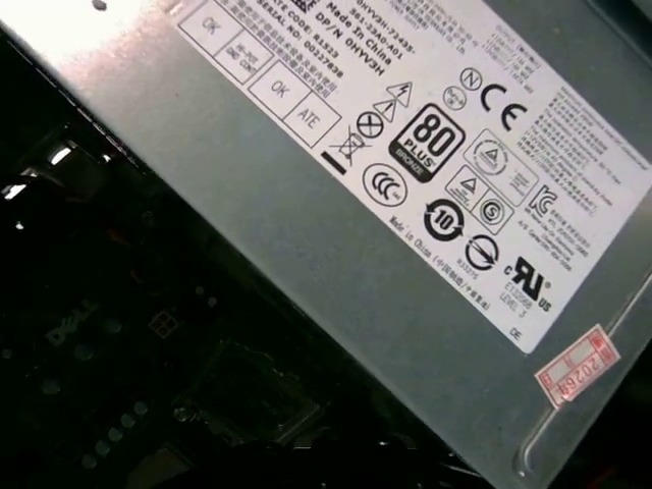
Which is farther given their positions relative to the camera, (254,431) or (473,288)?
(254,431)

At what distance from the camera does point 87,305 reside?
18.8 cm

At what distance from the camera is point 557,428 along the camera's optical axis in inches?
2.57

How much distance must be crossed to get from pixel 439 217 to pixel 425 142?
1.3 centimetres

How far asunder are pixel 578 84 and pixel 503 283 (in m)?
0.040

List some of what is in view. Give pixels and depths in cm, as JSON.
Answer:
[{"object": "grey power supply box", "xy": [336, 234], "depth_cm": 6.3}]

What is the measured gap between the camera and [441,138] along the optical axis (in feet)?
0.221

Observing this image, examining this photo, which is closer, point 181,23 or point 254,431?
point 181,23

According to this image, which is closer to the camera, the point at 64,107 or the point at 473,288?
the point at 473,288

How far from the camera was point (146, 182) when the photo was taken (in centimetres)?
20.1

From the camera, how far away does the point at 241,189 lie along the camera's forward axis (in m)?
0.062

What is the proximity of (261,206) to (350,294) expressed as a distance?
1.9 centimetres

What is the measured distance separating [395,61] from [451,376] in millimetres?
53

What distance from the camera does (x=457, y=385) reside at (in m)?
0.064

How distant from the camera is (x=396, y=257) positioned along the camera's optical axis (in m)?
0.064

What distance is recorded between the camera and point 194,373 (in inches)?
7.55

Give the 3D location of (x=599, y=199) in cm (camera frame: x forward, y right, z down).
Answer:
(7.1, 4.9, -0.9)

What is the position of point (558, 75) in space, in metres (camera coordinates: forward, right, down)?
(0.072, 0.042, -0.031)
